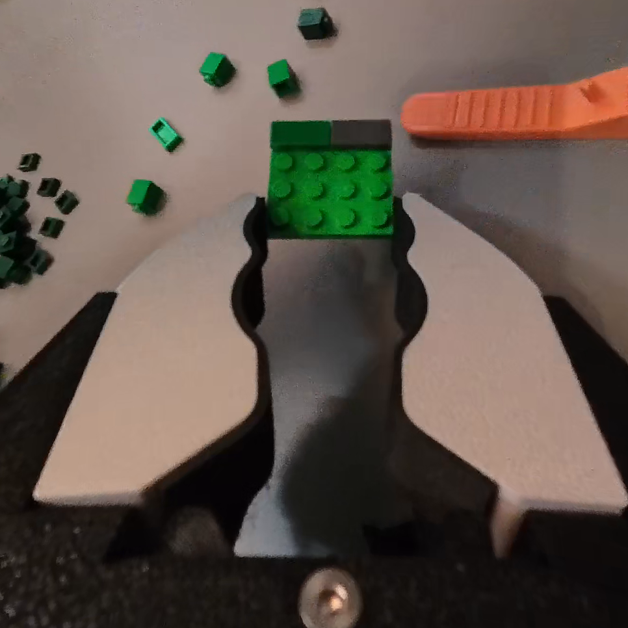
The photo places the dark grey brick at pixel 361,132 at a depth of 13 cm.
The dark green brick at pixel 301,134 lies at roughly 13 cm from the camera.
The distance from the bright green studded plate at pixel 329,193 to the orange brick separator at pixel 538,103 is 7 cm.
